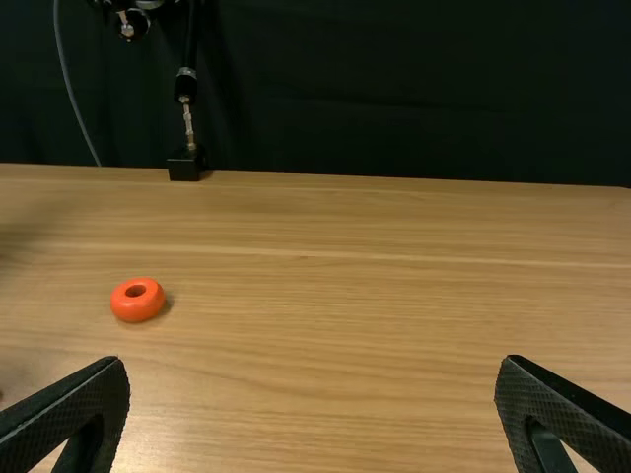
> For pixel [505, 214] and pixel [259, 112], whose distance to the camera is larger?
pixel [259, 112]
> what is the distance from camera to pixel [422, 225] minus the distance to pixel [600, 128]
-5.9 inches
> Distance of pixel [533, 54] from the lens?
23.1 inches
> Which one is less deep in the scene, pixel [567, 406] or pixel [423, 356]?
pixel [567, 406]
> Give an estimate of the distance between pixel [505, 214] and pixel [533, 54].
11.0 inches
